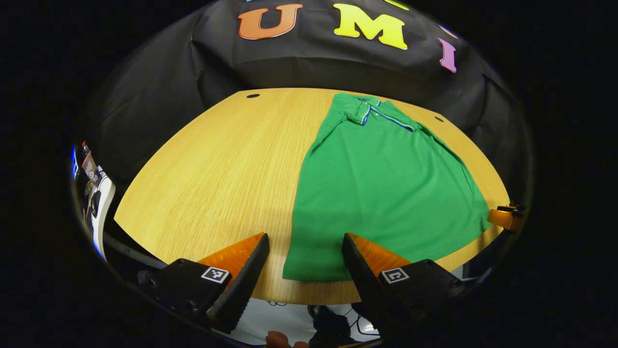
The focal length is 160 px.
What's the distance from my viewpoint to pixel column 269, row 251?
About 13.9 cm
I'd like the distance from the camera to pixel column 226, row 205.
About 17.6 cm
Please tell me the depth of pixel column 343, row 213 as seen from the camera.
About 17.1 cm
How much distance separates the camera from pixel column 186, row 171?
About 21.2 cm
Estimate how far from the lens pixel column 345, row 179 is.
About 20.6 cm
